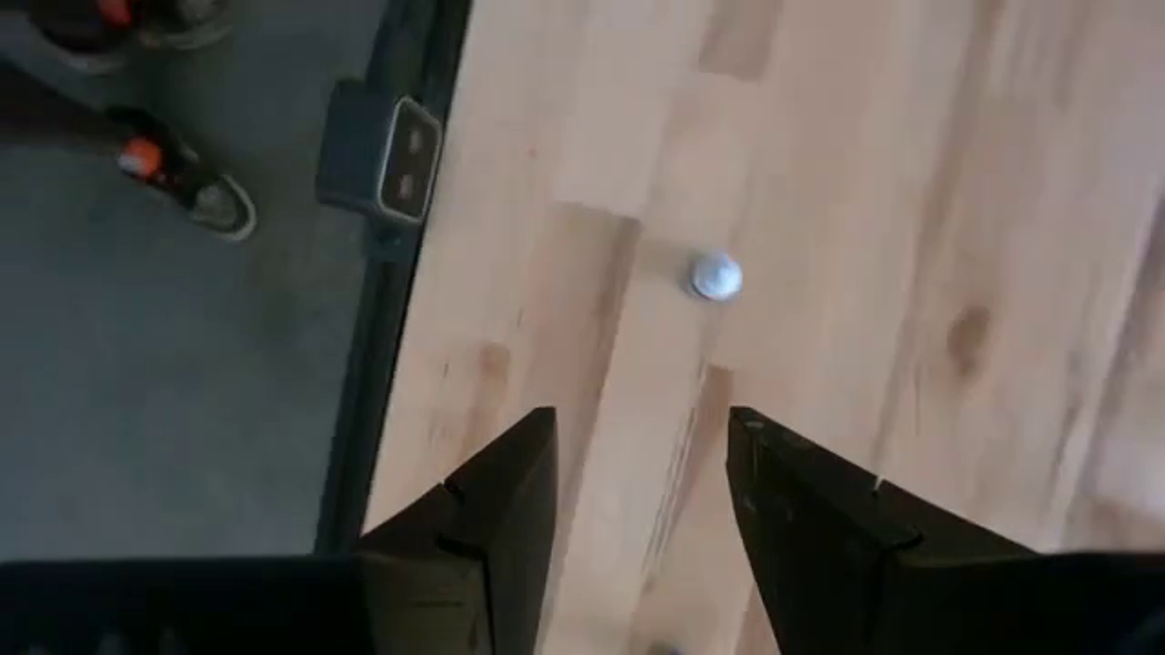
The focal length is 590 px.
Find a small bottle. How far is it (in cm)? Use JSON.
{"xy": [718, 279], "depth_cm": 22.7}
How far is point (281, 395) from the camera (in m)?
1.014
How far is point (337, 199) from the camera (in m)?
0.214
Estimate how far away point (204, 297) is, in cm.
101.2
